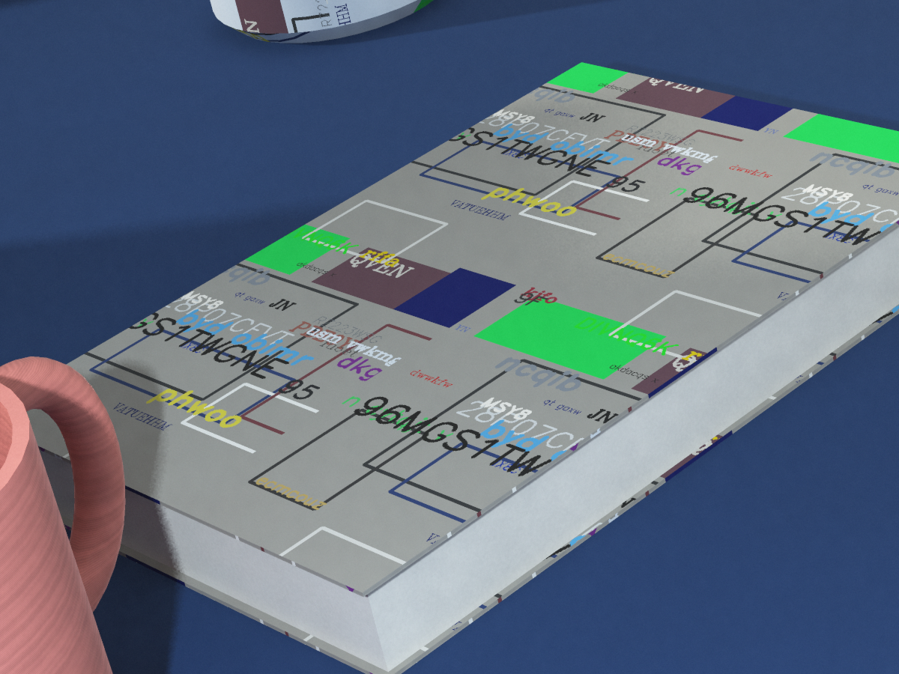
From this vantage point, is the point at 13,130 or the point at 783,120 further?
the point at 13,130

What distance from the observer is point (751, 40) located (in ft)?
2.44

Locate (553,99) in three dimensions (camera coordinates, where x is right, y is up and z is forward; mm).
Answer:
(26, 60, 684)

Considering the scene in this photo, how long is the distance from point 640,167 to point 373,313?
81mm

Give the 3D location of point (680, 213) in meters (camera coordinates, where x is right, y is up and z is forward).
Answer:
(0.053, 0.028, 0.613)

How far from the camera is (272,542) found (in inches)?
20.70

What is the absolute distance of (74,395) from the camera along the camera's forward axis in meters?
0.52

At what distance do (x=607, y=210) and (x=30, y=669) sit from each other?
0.22 m

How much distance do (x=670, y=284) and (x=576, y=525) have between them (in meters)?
0.07

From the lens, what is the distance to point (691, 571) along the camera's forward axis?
20.69 inches

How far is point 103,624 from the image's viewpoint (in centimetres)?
55.3

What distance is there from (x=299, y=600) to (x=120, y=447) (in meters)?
0.07

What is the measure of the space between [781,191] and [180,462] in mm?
153

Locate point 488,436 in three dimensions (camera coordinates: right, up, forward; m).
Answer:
(0.008, -0.020, 0.544)

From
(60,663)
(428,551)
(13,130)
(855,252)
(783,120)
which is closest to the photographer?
(60,663)

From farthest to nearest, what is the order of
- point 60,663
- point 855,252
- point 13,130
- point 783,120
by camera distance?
point 13,130
point 783,120
point 855,252
point 60,663

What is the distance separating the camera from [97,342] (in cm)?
66.6

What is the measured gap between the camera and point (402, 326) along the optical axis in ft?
1.95

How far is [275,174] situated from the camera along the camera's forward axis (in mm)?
733

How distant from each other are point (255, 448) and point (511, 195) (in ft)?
0.37

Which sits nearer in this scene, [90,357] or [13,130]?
[90,357]

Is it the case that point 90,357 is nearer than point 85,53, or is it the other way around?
point 90,357

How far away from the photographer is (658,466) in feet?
1.82
